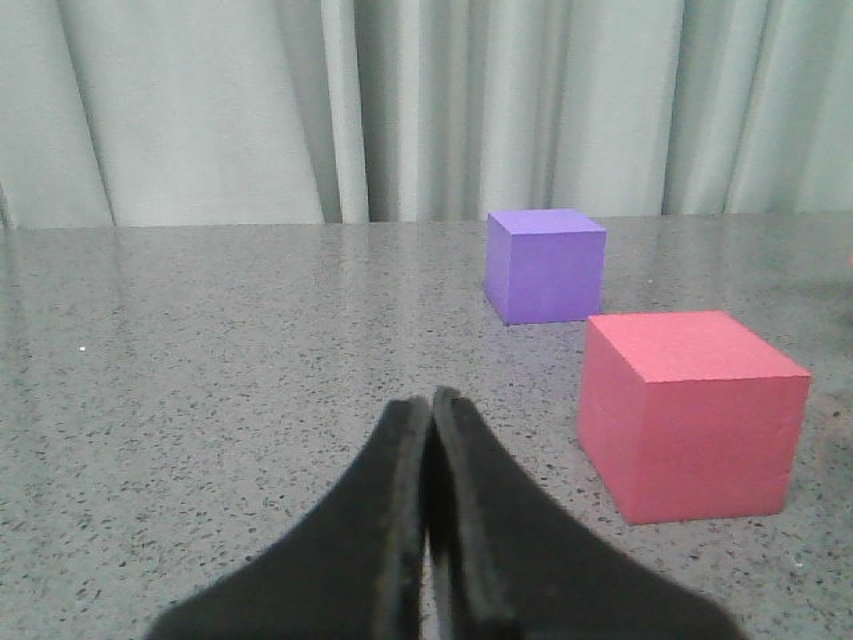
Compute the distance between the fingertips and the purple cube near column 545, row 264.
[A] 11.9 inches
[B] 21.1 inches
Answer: A
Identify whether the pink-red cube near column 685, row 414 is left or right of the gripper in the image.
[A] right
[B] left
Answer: A
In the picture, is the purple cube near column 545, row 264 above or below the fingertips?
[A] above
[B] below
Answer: A
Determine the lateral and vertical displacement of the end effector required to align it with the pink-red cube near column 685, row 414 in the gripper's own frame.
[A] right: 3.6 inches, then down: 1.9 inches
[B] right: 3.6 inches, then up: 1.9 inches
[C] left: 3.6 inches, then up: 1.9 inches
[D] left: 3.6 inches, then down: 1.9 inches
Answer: A
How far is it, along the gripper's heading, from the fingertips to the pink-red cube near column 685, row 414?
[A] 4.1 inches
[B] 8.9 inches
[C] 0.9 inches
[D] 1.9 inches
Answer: A
